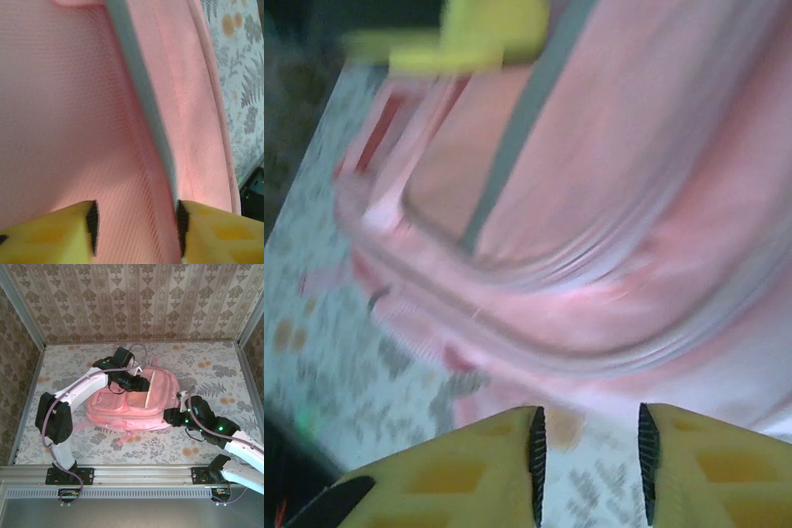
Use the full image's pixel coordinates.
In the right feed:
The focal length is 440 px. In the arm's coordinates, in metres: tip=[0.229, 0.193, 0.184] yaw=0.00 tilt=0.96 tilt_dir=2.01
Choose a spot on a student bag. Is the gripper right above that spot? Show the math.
Student bag: pixel (695, 191)
Spot straight below the gripper: (757, 431)
Offset right in the image ≈ 0.020 m, after correcting for the viewing angle (in raw pixels, the point is left of the landing spot)
Offset up in the image ≈ 0.067 m
Image right, in the arm's axes = (cos(yaw), sin(yaw)) = (cos(0.00), sin(0.00)) = (1.000, 0.000)
Image up, in the arm's axes = (-sin(yaw), cos(yaw)) = (0.000, 1.000)
Move = offset right · image right + offset up · image up = 0.020 · (1.000, 0.000) + 0.067 · (0.000, 1.000) = (0.020, 0.067) m
New position = tip + move = (0.229, 0.193) + (0.020, 0.067) = (0.249, 0.260) m
Length of the move = √(0.020² + 0.067²) = 0.070 m
Lined up (within 0.02 m)? 0.070 ≥ 0.02, so no
